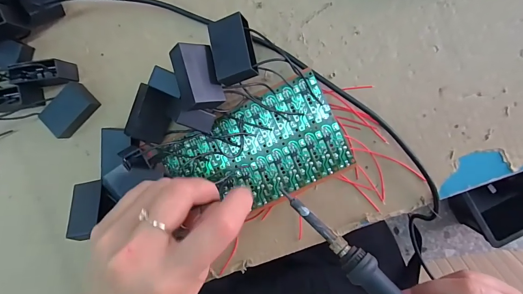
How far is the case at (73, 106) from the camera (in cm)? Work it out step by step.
Edges: (87, 90), (49, 130)
Real size ≈ 5.3 cm
Apparent size = √((87 - 49)² + (130 - 90)²) = 55 px
Focal length ≈ 310 px
Depth = focal length × real size / apparent size = 310 × 5.3 / 55 = 29.9 cm
